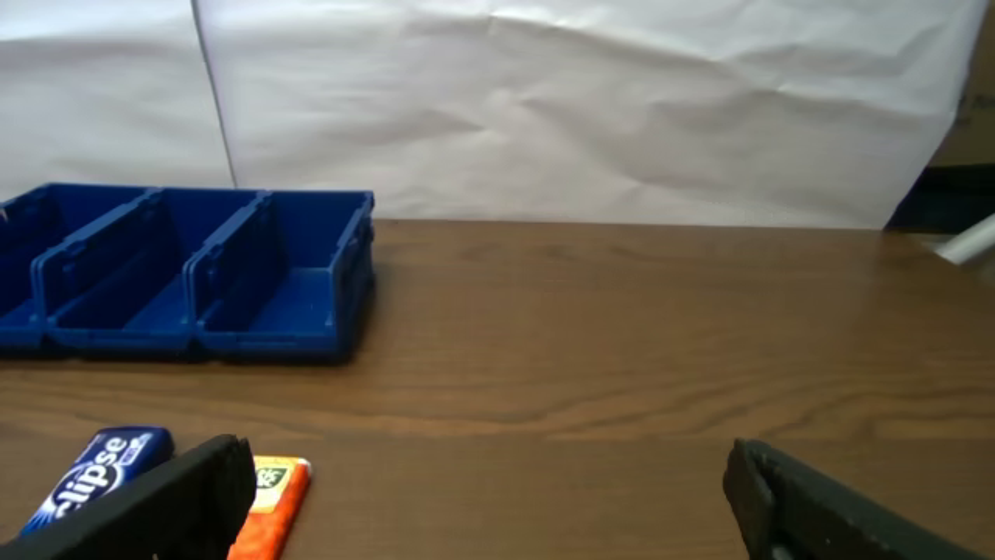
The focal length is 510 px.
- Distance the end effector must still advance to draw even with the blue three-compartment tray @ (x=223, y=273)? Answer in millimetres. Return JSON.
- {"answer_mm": 251}
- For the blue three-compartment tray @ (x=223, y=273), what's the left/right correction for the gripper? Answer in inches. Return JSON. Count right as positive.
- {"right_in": -8.0}
